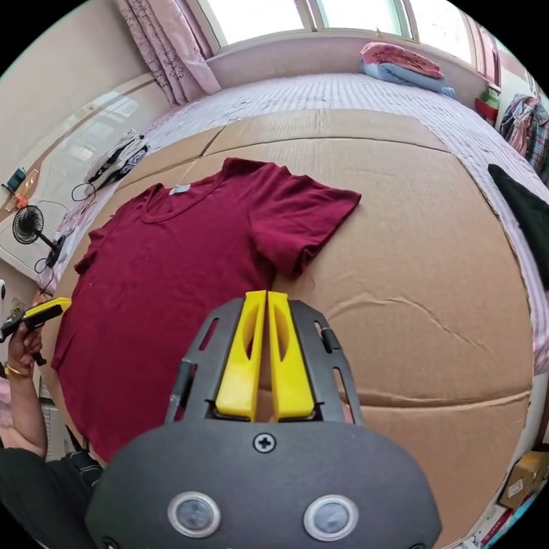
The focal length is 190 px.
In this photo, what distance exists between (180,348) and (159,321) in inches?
2.28

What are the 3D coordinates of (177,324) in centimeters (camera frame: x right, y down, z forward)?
(-12.9, 6.5, 23.1)

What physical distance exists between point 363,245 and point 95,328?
476 mm

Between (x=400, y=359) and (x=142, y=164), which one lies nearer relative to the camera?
(x=400, y=359)

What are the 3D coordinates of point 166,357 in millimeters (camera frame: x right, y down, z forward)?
(-140, 105, 210)

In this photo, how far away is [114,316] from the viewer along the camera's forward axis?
10.32 inches

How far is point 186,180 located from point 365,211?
1.442 ft

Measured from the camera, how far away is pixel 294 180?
1.027 feet

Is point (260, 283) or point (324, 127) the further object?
point (324, 127)

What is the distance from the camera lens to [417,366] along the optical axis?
0.154 m

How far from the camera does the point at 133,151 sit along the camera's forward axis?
2.567 ft

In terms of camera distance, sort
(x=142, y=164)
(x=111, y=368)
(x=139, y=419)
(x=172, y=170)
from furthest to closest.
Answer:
(x=142, y=164) > (x=172, y=170) > (x=111, y=368) > (x=139, y=419)

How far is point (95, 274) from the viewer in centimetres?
34.8

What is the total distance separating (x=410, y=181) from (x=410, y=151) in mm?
143

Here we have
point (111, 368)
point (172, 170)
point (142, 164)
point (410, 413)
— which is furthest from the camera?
point (142, 164)

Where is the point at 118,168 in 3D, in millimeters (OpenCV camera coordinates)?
(-823, -603, 740)

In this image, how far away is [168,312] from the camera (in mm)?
243

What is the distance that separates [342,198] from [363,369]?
0.238 metres

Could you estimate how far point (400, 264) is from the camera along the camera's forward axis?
21.5 cm

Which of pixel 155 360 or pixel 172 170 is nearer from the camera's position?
pixel 155 360

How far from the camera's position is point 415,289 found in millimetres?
195

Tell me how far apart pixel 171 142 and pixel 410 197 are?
1.121m

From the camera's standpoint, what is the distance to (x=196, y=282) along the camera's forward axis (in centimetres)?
25.7
